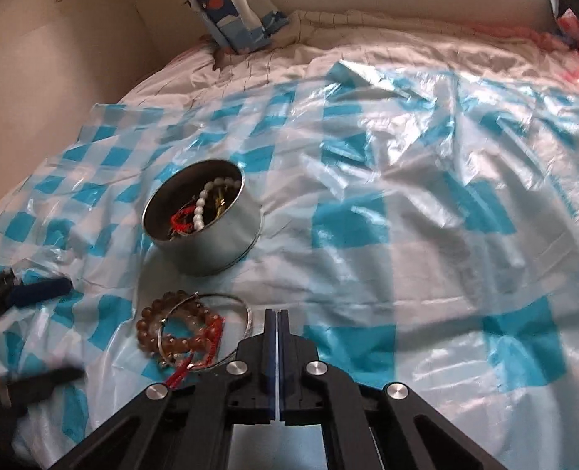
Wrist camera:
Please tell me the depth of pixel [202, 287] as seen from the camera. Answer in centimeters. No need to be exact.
19 centimeters.

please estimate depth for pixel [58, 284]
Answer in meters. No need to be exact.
0.12 meters.

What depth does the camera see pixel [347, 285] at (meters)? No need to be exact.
0.16 meters.

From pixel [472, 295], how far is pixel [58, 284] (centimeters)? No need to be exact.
27 centimeters.

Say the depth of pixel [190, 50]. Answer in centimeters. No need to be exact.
68 centimeters.

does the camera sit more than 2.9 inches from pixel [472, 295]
Yes.

